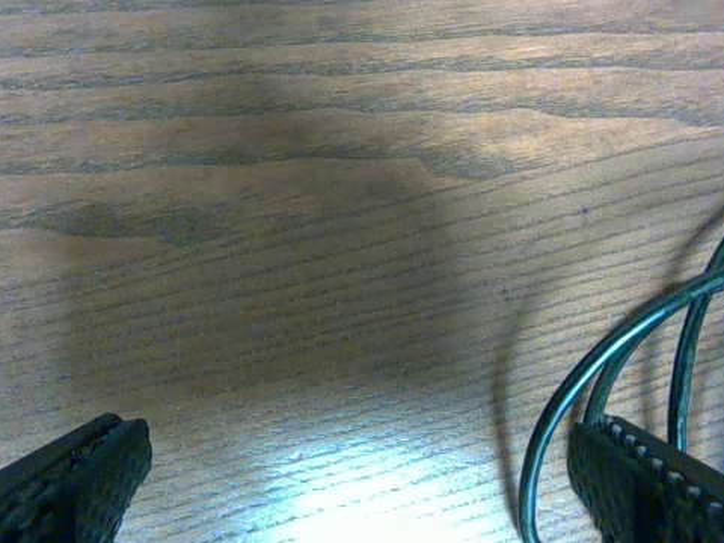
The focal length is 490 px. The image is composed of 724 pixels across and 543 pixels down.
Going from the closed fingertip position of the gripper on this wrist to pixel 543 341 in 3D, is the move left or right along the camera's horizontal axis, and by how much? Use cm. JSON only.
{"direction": "right", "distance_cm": 5.6}

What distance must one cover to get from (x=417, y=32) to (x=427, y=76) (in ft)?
0.048

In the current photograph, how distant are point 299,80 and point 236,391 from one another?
9.2 centimetres

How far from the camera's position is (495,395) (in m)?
0.146

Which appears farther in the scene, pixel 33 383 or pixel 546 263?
pixel 546 263

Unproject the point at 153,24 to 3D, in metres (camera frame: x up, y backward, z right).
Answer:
(0.072, -0.142, -0.061)

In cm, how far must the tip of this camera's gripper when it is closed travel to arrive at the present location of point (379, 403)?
4.6

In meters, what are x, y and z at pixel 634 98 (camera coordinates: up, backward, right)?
(0.059, -0.165, 0.092)

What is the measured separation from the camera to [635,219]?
160mm

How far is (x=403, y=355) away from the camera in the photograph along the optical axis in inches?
5.64

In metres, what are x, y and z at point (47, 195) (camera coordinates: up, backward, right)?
(0.021, -0.132, -0.085)

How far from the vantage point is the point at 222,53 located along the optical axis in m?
0.144

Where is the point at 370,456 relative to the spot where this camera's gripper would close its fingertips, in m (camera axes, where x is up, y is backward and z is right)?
(-0.019, -0.043, 0.003)

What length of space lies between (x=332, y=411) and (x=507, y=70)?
0.120 metres

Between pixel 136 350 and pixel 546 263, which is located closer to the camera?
pixel 136 350

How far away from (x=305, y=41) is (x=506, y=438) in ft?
0.439

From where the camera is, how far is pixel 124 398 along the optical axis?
13.0 centimetres

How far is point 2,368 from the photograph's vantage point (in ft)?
0.414

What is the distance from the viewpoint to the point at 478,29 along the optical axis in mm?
158

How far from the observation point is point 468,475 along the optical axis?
142 mm

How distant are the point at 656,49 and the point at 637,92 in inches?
0.75

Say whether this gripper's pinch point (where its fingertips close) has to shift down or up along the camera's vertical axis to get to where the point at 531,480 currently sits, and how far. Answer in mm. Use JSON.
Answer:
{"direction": "down", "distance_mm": 26}

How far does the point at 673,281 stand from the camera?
0.160 m

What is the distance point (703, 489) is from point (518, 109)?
12.2 centimetres
